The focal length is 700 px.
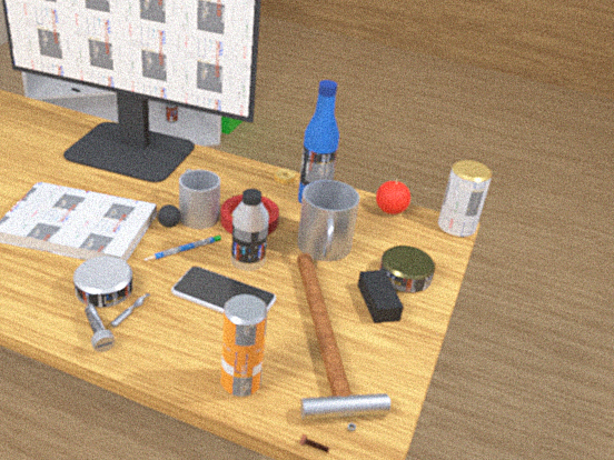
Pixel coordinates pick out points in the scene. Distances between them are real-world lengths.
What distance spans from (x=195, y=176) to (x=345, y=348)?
1.351 feet

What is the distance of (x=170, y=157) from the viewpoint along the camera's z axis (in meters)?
1.346

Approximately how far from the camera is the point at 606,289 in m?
2.458

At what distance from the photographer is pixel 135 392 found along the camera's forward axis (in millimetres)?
899

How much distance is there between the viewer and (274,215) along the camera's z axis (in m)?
1.196

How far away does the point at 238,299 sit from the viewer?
2.785 feet

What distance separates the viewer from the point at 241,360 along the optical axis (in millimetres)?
855

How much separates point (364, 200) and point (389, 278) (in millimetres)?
247

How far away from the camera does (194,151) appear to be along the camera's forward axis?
1391 mm

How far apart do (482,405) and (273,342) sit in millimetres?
1172

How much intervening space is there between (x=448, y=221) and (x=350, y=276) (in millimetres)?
223

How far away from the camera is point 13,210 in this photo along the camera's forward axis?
3.720ft

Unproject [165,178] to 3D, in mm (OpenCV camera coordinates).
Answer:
(-266, -97, 1290)

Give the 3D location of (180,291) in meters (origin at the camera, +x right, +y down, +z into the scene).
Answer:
(-0.189, 0.093, 1.036)

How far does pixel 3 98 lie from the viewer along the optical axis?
150.2cm

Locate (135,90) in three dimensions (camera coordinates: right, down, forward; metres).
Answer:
(-0.320, -0.260, 1.277)
